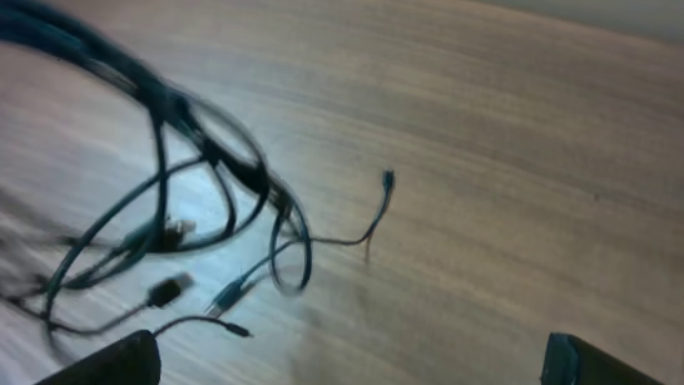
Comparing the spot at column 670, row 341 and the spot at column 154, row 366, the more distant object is the spot at column 670, row 341.
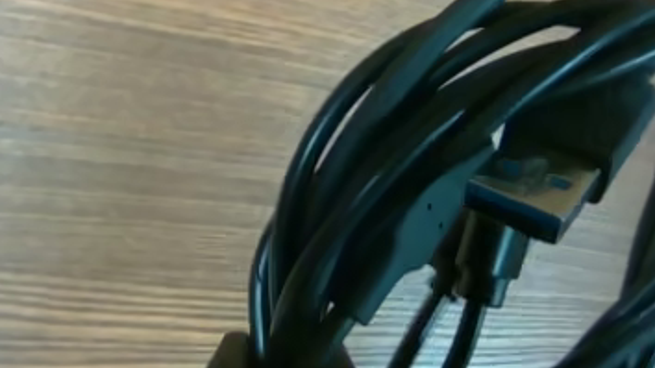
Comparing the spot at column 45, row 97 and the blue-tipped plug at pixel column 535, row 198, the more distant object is the spot at column 45, row 97.
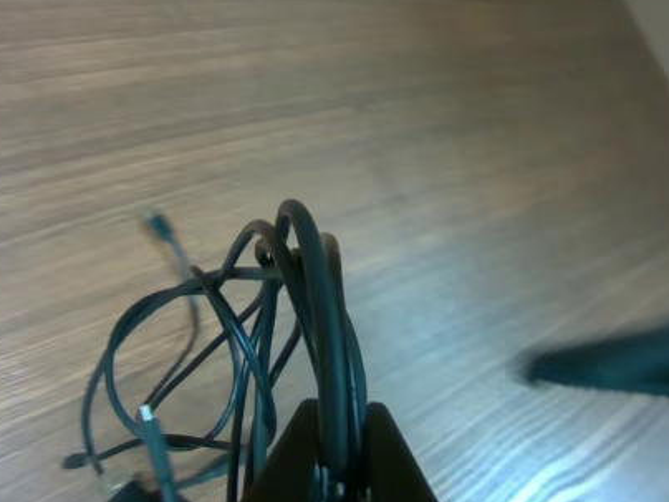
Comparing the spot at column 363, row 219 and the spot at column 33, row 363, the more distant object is the spot at column 363, row 219.
